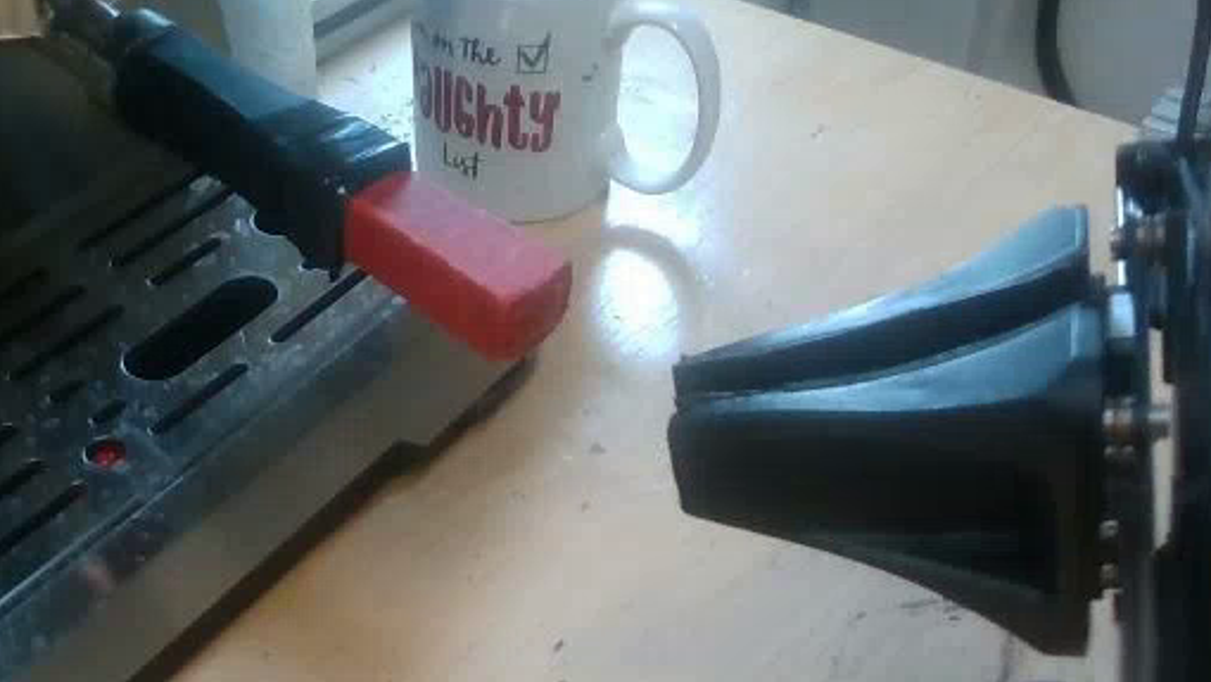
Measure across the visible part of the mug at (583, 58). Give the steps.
Physical span ≈ 11.3 cm
Endpoints: (413, 64), (715, 54)
Apparent span = √((715 − 413)² + (64 − 54)²) = 302 px
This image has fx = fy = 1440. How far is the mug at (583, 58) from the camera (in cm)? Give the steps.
Distance = focal length × physical span ÷ apparent span = 1440 × 11.3 ÷ 302 = 53.9 cm
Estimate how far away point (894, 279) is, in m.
0.545
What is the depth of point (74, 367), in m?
0.409
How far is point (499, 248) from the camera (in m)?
0.292
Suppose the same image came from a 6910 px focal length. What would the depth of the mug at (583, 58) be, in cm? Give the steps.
Distance = focal length × physical span ÷ apparent span = 6910 × 11.3 ÷ 302 = 258.6 cm
